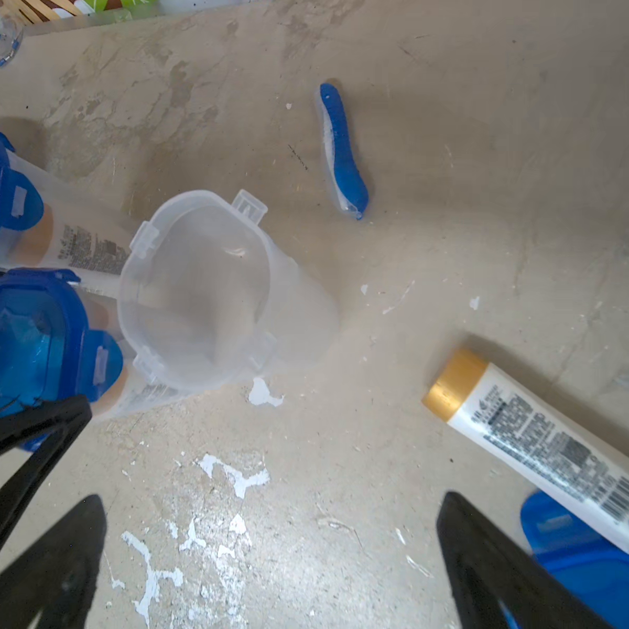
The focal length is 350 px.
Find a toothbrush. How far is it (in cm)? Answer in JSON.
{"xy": [342, 145], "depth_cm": 26.8}
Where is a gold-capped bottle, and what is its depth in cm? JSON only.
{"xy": [553, 446], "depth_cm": 18.9}
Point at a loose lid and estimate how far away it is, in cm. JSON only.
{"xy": [617, 583], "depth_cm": 18.8}
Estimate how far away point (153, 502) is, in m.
0.31
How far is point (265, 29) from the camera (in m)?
0.32
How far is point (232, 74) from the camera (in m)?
0.33
